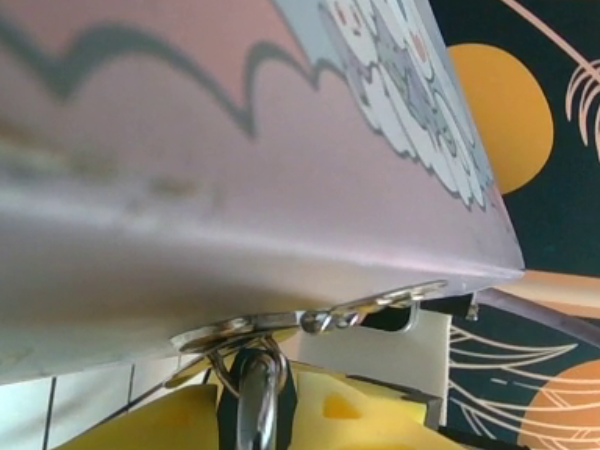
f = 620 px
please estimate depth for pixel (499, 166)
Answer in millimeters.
695 millimeters.
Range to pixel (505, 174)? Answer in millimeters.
694 millimeters.
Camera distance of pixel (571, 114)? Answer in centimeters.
69.0 centimeters.
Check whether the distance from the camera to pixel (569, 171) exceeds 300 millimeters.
Yep.
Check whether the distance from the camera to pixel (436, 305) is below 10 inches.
Yep.
